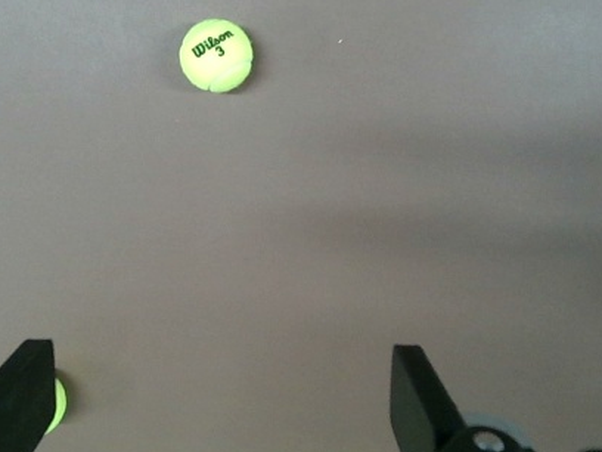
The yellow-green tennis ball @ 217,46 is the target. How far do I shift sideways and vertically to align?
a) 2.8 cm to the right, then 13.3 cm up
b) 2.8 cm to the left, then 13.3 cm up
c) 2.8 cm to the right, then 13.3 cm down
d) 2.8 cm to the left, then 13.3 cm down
b
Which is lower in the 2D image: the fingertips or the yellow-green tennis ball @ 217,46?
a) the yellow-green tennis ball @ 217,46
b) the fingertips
b
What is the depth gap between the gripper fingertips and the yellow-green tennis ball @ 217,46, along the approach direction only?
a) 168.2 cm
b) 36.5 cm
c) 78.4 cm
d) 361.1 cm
b
